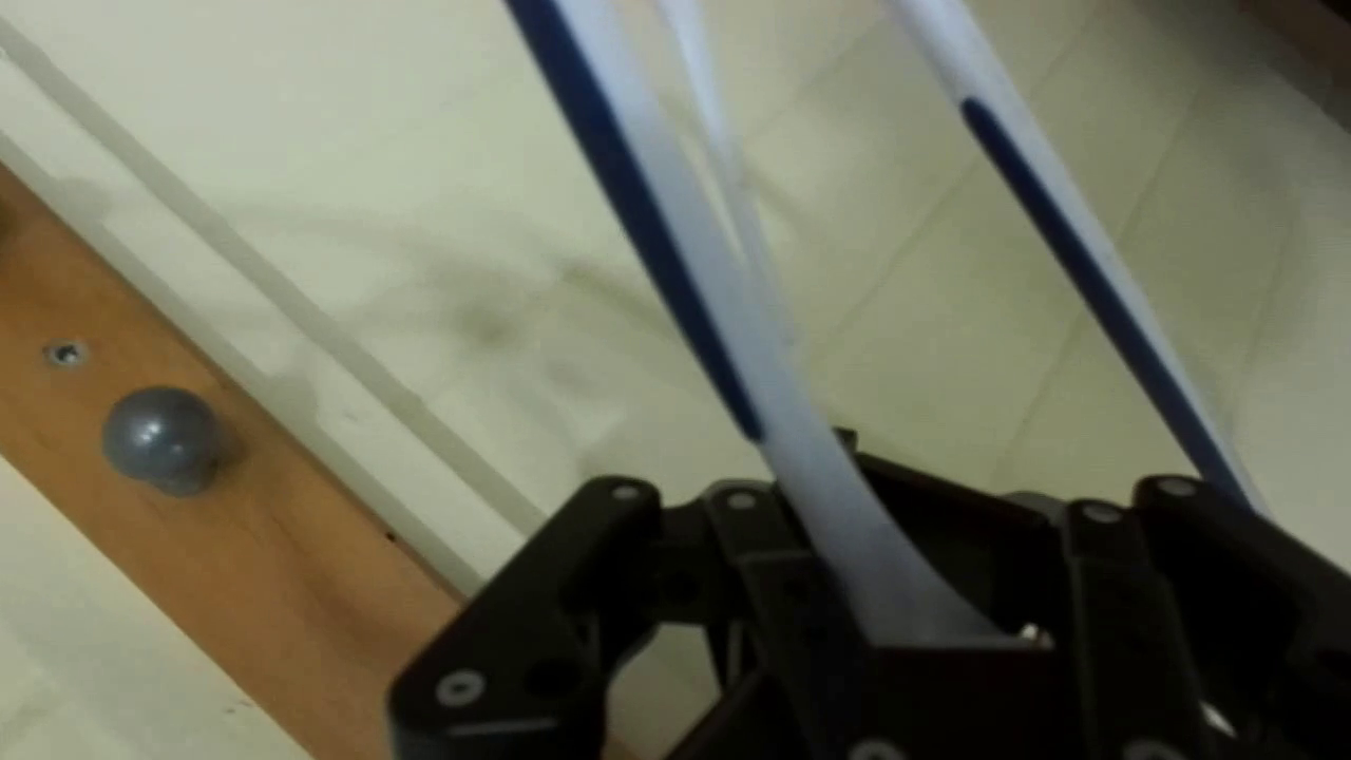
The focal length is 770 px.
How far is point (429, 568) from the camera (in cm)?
18.6
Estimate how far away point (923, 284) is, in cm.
34.4
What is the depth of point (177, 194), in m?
0.25
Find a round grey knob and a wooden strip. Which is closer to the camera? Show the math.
Round grey knob: pixel (162, 429), depth ≈ 15.3 cm
Wooden strip: pixel (265, 561), depth ≈ 17.4 cm
Depths: 15.3 < 17.4
Closer to the camera: round grey knob
